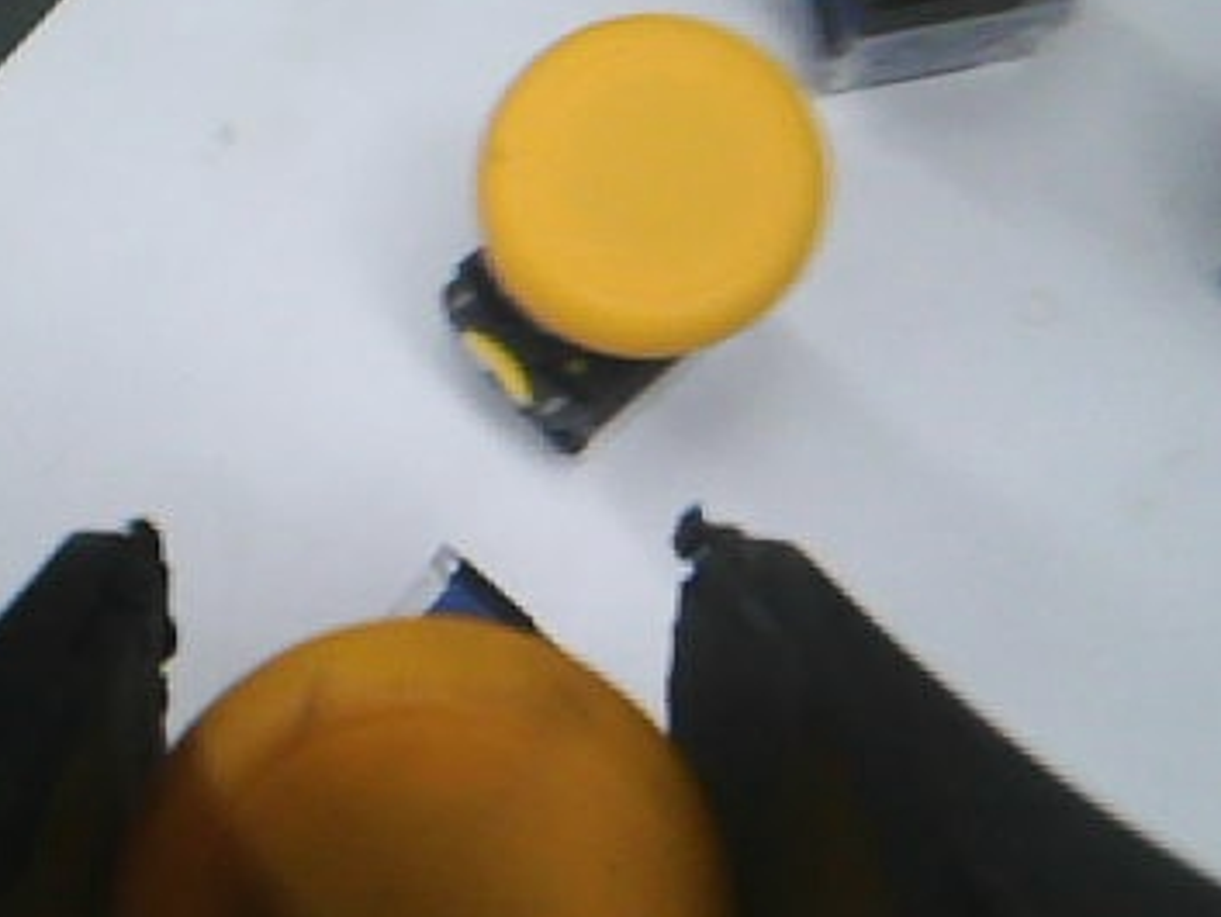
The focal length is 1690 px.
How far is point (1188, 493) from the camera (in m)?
0.25
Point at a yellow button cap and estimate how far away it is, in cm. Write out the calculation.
Location: (427, 891)
Opposite edges: (119, 894), (728, 894)
Size in the image = 728 - 119 = 609 px
Physical size ~ 3.7 cm
Distance from the camera = focal length * physical size / size in the image = 1690 * 3.7 / 609 = 10.3 cm
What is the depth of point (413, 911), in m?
0.10
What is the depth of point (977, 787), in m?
0.09
